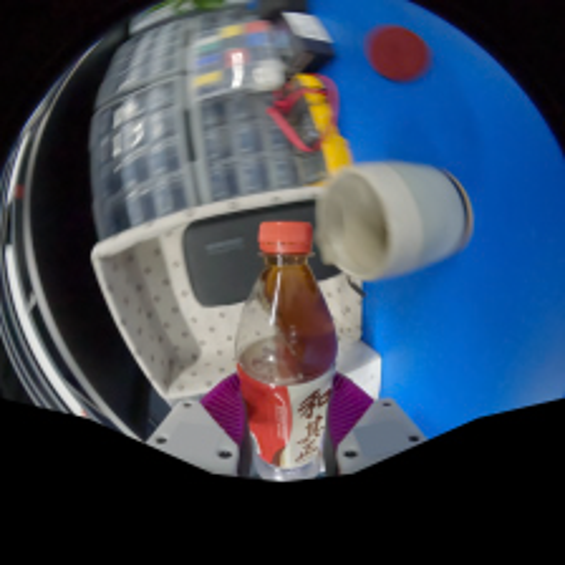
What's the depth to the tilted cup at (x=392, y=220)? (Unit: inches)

I'd say 3.9 inches.

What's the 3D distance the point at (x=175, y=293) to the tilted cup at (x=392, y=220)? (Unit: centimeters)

Roughly 30.7 centimeters in a straight line.

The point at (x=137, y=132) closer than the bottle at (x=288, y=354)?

No.

